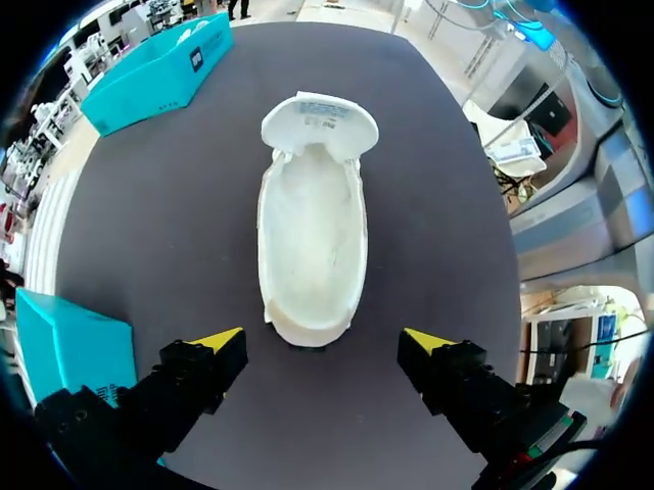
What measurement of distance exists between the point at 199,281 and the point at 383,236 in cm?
23.5

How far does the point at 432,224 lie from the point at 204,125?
406 mm

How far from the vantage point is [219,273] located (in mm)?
234

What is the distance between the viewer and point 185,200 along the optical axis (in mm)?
251

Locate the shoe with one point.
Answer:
(313, 239)

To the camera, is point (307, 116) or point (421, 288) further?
point (421, 288)

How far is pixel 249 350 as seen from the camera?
0.709 ft

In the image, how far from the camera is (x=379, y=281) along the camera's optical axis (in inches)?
9.93

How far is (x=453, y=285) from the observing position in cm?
26.2

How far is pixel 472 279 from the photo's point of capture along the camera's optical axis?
0.27 meters

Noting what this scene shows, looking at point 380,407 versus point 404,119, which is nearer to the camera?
point 380,407

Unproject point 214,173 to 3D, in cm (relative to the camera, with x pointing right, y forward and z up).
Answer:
(-15.7, 26.6, 11.0)

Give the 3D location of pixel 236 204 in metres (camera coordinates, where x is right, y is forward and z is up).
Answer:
(-0.113, 0.257, 0.059)

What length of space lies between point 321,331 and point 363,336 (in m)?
0.13

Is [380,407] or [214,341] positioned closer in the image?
[214,341]

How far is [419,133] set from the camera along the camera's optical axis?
33.0 centimetres

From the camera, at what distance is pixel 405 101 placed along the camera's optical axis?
35.5 cm

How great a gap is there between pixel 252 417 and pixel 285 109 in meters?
0.30
